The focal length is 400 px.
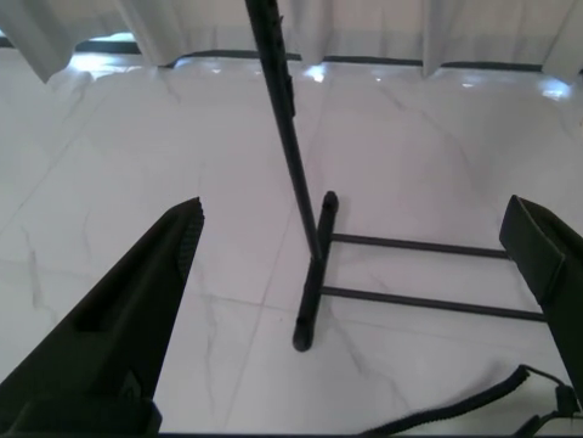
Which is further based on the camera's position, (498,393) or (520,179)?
(520,179)

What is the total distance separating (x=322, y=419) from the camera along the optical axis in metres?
0.756

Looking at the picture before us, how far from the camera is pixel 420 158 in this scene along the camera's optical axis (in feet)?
3.529

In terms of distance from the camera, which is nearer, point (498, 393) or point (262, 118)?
point (498, 393)

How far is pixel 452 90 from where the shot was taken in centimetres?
120.6

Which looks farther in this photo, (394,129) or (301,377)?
(394,129)

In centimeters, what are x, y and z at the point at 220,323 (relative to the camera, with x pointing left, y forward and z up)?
(15.7, 90.1, -23.4)

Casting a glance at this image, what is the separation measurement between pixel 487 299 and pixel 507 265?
9.7 cm

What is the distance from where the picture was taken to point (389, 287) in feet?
2.897

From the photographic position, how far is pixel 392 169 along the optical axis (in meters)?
1.069

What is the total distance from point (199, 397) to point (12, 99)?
1298 mm

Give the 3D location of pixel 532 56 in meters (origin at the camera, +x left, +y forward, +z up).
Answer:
(-0.749, 1.161, 0.505)

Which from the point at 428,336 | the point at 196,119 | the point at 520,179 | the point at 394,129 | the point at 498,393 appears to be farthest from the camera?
the point at 196,119

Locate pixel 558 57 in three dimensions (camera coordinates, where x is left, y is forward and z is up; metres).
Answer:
(-0.795, 1.108, 0.481)

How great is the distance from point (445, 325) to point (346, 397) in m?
0.255

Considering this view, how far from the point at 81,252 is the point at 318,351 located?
673 millimetres

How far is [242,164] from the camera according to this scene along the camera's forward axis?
45.63 inches

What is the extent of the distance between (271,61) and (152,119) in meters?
0.922

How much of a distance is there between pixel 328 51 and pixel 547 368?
1.126m

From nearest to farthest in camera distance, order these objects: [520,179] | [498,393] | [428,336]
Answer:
[498,393] → [428,336] → [520,179]

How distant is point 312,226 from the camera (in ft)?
2.645

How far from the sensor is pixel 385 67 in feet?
4.290

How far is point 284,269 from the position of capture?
0.951 meters
